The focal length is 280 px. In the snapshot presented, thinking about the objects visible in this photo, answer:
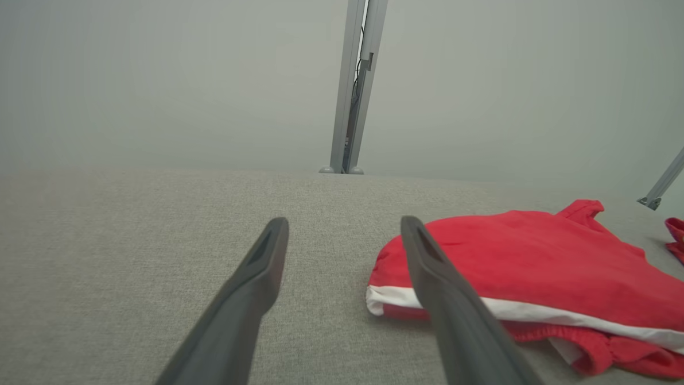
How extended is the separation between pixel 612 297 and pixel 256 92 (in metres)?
0.576

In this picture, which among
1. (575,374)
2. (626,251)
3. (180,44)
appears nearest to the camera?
(575,374)

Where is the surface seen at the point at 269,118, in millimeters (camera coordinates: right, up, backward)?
(-150, 152, -585)

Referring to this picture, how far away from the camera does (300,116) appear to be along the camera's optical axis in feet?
1.944

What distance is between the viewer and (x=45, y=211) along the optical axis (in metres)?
0.259

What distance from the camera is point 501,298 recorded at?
0.558 feet

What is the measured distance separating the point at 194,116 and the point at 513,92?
69.0cm

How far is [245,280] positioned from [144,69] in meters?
0.594

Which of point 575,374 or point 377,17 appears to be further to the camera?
point 377,17

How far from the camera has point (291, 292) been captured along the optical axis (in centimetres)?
20.8

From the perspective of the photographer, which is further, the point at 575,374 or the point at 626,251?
the point at 626,251

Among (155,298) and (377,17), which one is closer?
(155,298)

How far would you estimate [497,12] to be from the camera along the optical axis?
1.743ft

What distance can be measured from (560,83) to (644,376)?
2.124 feet

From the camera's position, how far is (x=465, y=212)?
1.094 feet

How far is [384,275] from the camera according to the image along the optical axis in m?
0.183

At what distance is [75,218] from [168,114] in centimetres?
35.8

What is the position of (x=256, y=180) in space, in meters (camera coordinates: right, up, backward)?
(-0.106, 0.014, -0.353)

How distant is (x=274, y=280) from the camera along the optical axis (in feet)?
0.273

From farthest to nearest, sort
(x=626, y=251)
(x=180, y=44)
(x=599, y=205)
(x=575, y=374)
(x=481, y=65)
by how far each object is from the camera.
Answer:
1. (x=481, y=65)
2. (x=180, y=44)
3. (x=599, y=205)
4. (x=626, y=251)
5. (x=575, y=374)

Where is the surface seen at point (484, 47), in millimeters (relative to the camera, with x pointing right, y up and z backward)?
(295, 300, -565)

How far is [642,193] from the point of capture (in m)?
0.834
